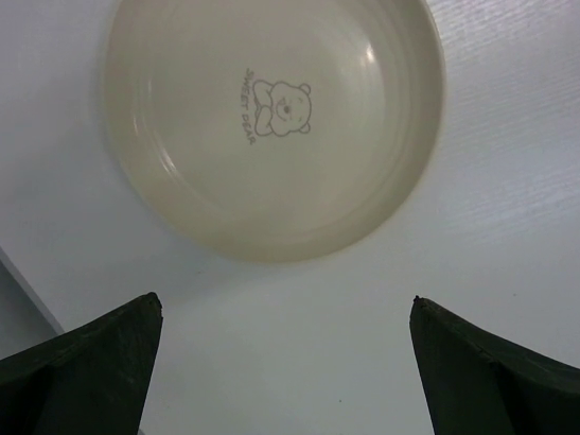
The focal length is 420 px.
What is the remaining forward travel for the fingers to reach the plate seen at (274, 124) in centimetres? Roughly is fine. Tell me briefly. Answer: Estimated 15 cm.
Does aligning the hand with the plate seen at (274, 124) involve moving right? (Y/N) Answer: N
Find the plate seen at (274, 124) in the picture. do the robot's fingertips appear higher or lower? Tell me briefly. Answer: The robot's fingertips are lower in the picture.
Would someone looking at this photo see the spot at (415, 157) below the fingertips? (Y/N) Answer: N.
